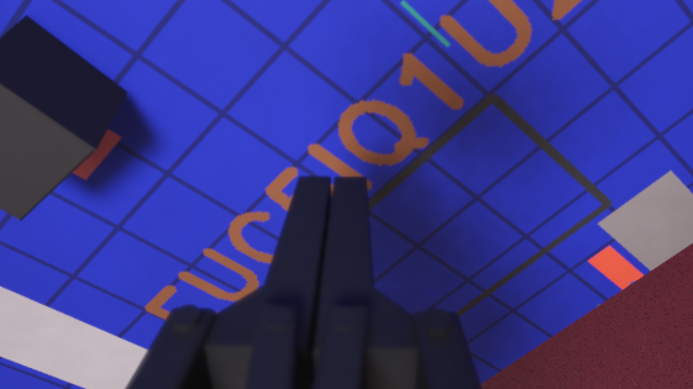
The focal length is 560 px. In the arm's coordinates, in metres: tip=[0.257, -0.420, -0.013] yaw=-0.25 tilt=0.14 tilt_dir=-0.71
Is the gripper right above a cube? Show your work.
Cube: at (17, 120)
Going straight down, the gripper lands at: (322, 86)
Gap right in the image: about -0.083 m
Gap up in the image: about 0.012 m, ignoring height (the point only appears below the landing spot because of the viewpoint)
Image right, in the arm's axes = (cos(yaw), sin(yaw)) = (cos(-0.25), sin(-0.25)) = (0.969, -0.247)
Image up, in the arm's axes = (-sin(yaw), cos(yaw)) = (0.247, 0.969)
Move = gap right * image right + gap up * image up = -0.083 * (0.969, -0.247) + 0.012 * (0.247, 0.969) = (-0.077, 0.032) m
Target = tip + move = (0.257, -0.420) + (-0.077, 0.032) = (0.180, -0.388) m
Length of the move = sqrt((-0.077)^2 + 0.032^2) = 0.083 m
Lined up (within 0.02 m)? 0.083 >= 0.02, so no
